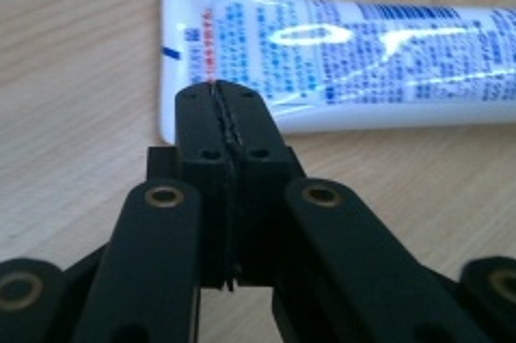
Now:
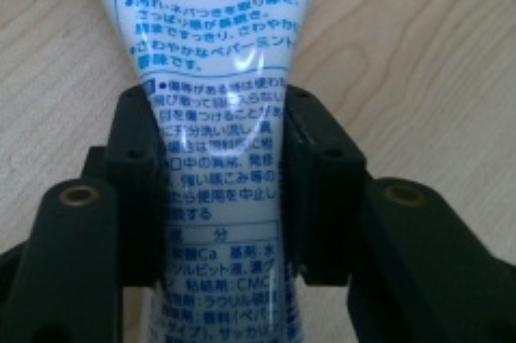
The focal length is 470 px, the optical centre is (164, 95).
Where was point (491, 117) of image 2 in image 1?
out of view
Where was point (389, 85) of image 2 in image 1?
out of view
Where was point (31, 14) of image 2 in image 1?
out of view
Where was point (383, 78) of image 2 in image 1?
out of view
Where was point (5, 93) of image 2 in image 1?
out of view
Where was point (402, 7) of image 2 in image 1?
out of view
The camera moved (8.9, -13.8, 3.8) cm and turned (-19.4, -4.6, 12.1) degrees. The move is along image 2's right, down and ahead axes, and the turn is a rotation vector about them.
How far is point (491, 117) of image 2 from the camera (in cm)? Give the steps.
In image 1: out of view, so can't triangulate
Depth: about 12.8 cm
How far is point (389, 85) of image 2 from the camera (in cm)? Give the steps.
In image 1: out of view, so can't triangulate
Depth: about 12.8 cm
